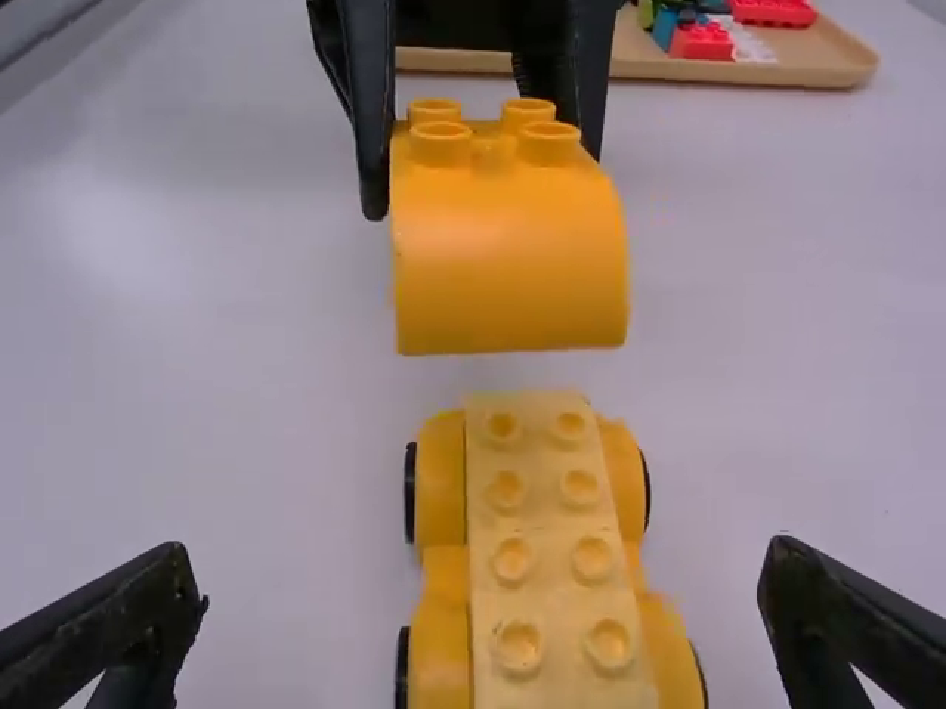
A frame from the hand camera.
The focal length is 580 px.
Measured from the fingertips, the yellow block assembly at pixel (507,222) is 5.6 cm away.
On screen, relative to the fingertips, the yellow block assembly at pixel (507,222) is higher.
